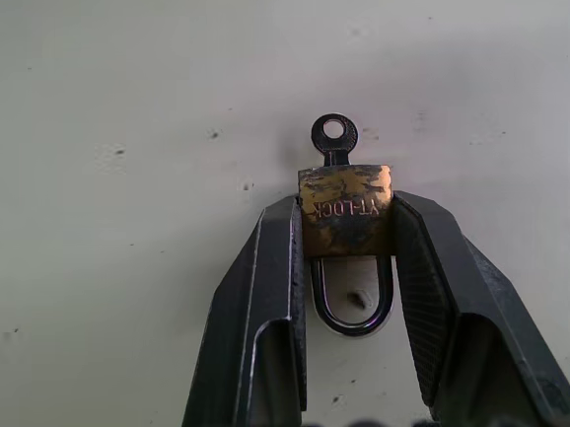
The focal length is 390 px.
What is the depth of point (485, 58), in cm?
12.7
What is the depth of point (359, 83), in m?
0.124
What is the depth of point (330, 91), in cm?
12.3
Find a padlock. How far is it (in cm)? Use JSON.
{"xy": [345, 197], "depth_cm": 9.4}
